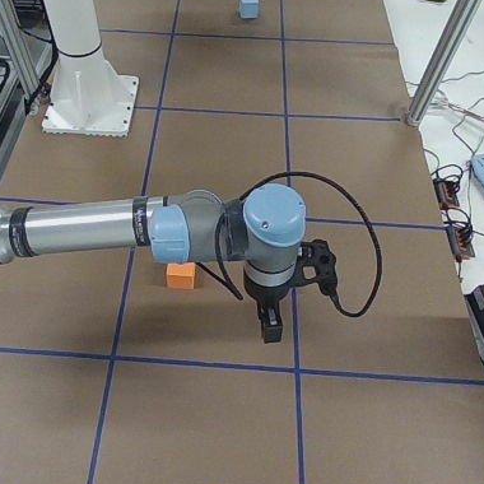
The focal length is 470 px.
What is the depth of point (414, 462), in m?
0.903
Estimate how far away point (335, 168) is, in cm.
134.0
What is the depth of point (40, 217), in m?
0.717
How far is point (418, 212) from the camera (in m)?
1.248
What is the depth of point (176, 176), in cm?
131.3
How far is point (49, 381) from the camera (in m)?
0.992
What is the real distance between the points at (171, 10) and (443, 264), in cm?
132.6
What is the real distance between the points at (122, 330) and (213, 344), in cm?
20.6
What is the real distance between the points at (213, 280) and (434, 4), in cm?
169.5
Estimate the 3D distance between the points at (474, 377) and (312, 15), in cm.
138.0
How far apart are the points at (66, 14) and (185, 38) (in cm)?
61.4
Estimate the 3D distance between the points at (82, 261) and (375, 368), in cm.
71.7
